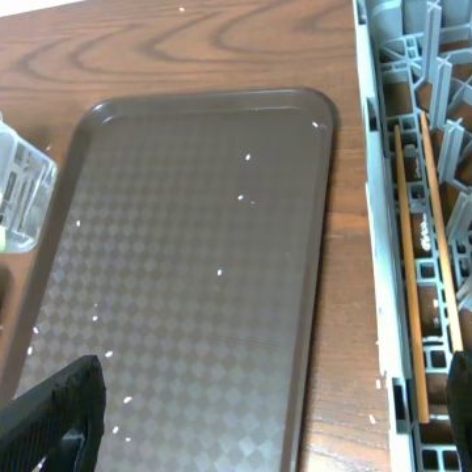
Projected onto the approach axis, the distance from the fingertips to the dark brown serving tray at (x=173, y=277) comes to 27.8 centimetres.
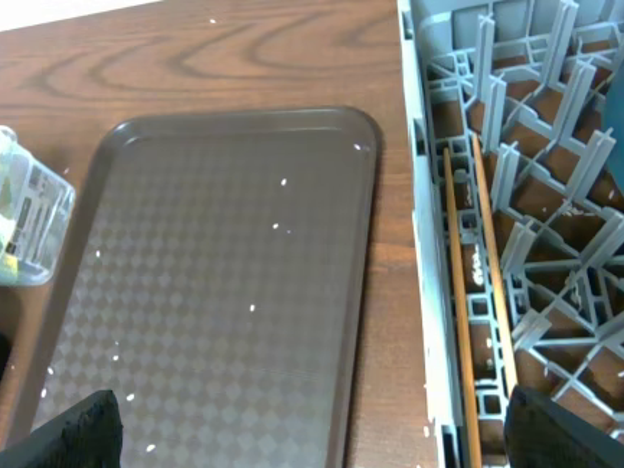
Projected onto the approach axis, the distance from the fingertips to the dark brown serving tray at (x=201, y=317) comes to 27.4 centimetres.
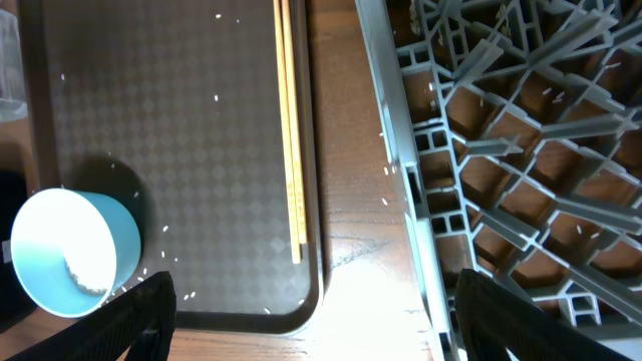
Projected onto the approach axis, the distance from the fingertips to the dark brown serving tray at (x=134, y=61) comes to 26.4 centimetres.
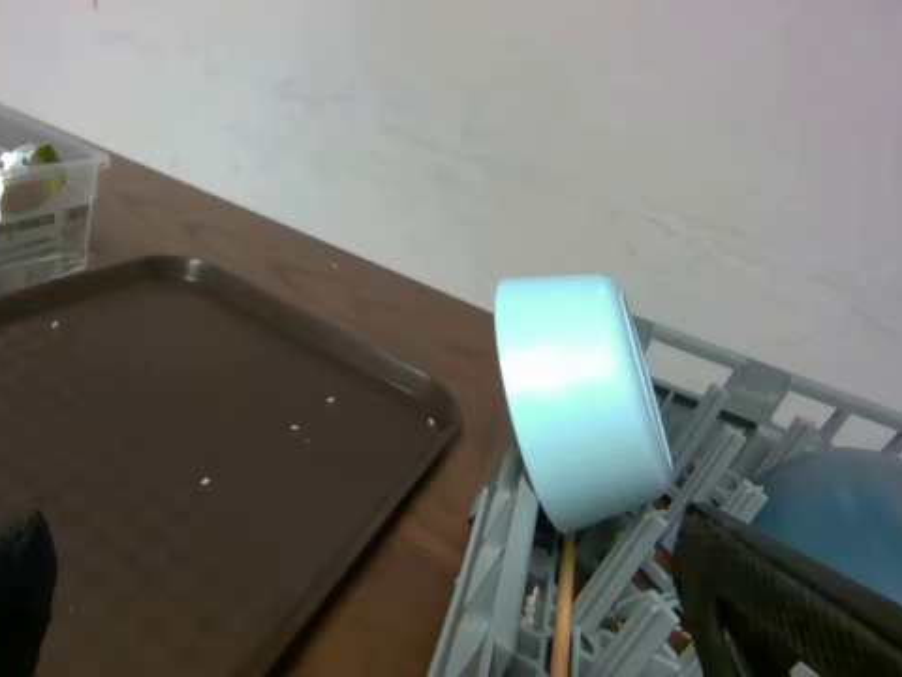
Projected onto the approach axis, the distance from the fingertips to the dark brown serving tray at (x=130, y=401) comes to 25.0 centimetres.
